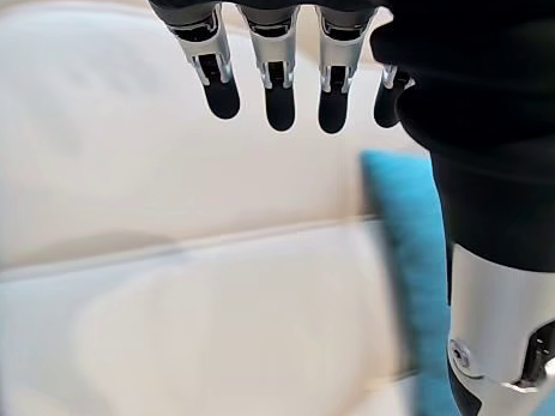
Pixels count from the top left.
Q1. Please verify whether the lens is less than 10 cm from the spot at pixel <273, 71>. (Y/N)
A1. N

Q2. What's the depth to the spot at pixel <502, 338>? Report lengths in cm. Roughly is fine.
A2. 7

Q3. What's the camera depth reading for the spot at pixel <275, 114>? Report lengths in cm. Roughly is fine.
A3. 19

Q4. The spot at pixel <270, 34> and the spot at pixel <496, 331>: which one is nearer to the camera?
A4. spot at pixel <496, 331>

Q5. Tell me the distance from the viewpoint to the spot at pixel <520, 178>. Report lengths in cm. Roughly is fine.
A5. 5

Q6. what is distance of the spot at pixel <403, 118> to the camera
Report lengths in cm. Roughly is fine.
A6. 6

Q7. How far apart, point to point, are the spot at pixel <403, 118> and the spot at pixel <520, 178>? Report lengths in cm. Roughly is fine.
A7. 2

